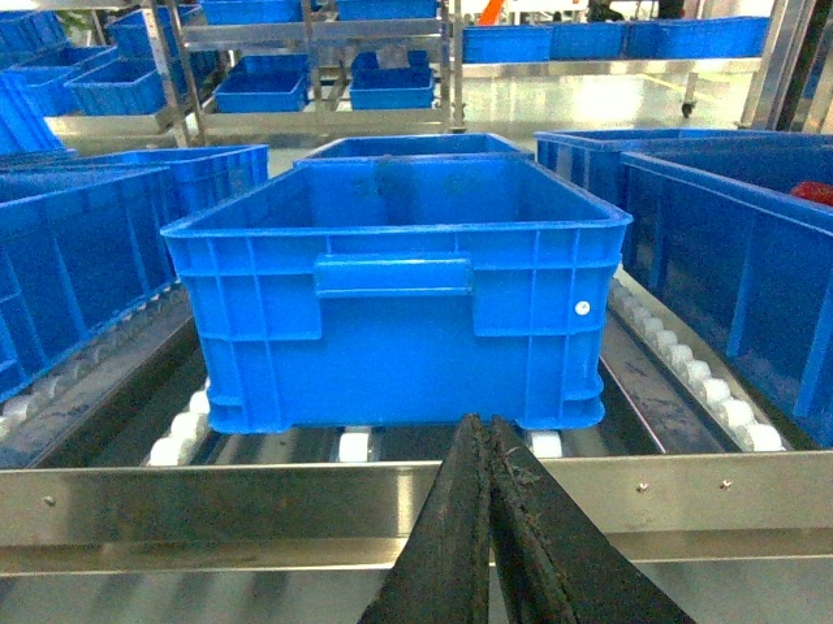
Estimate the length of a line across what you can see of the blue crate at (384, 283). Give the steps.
Real size ≈ 29.0 cm
Edge pixels: (184, 286), (609, 281)
Apparent size = √((609 - 184)² + (286 - 281)²) = 425 px
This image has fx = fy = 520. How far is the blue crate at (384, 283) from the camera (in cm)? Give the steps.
Distance from the camera = focal length × real size / apparent size = 520 × 29.0 / 425 = 35.5 cm
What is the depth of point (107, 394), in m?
0.442
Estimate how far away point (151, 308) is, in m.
0.686
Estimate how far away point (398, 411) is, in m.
0.400
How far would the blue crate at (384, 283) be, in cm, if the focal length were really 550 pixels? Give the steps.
Distance from the camera = focal length × real size / apparent size = 550 × 29.0 / 425 = 37.5 cm
